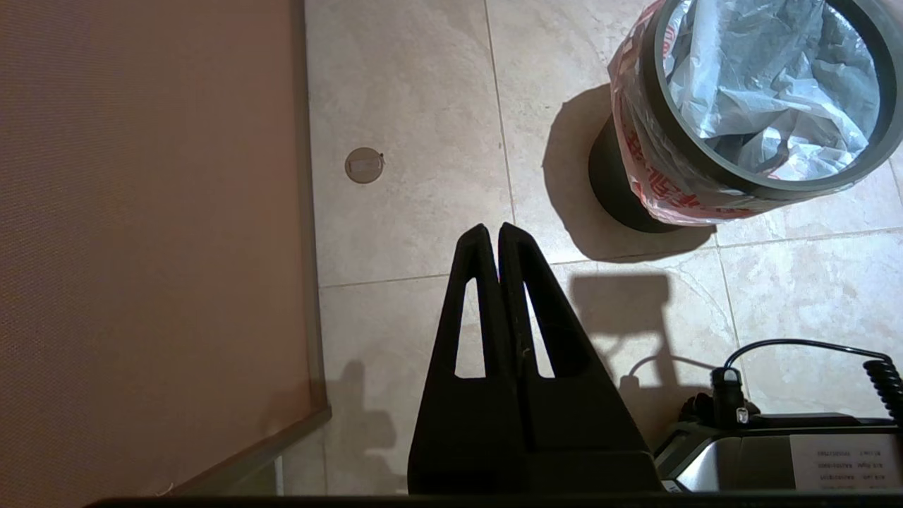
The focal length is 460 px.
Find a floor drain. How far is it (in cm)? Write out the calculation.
Position in the image: (365, 161)
Endpoints: (345, 161), (382, 170)
Apparent size = sqrt((382 - 345)**2 + (170 - 161)**2) = 38 px
Real size ~ 5.9 cm
Distance from the camera = focal length * real size / apparent size = 460 * 5.9 / 38 = 71.4 cm
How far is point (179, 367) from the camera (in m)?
0.364
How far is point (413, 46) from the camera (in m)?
0.758
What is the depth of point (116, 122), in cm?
30.9
